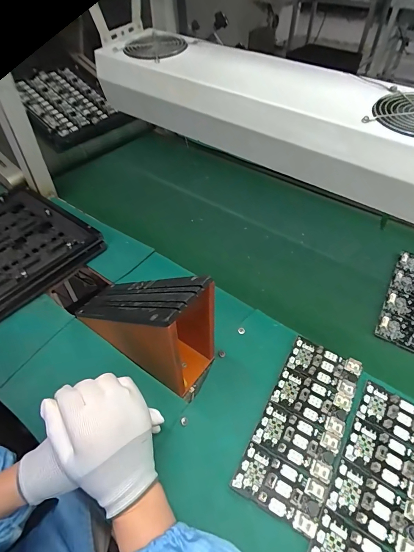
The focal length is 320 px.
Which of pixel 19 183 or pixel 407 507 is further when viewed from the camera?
pixel 19 183

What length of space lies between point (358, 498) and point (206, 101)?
553 mm

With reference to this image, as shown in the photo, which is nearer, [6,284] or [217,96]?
[217,96]

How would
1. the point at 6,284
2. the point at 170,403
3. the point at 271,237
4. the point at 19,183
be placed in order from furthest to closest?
1. the point at 19,183
2. the point at 271,237
3. the point at 6,284
4. the point at 170,403

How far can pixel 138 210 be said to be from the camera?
0.875 metres

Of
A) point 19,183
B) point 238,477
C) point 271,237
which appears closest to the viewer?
point 238,477

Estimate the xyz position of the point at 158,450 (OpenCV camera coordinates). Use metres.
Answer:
(-0.059, 0.212, 0.394)

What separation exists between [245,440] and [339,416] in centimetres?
12.6

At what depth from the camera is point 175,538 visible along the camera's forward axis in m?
0.305

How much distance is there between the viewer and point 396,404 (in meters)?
0.423

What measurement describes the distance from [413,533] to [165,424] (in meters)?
0.290

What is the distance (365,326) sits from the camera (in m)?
0.522

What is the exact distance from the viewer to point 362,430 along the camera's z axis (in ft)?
1.325

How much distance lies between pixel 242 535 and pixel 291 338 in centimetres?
25.3

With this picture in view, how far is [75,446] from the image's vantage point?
314mm

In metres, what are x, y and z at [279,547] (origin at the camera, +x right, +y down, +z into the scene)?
(0.075, 0.282, 0.337)

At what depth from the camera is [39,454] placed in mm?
363

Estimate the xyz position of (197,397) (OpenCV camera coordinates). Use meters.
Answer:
(-0.013, 0.164, 0.438)

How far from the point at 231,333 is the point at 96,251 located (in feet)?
1.007

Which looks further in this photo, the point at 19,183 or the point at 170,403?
the point at 19,183

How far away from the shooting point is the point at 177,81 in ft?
1.676

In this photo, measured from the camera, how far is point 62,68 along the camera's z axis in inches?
37.33

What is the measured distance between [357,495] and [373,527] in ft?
0.097
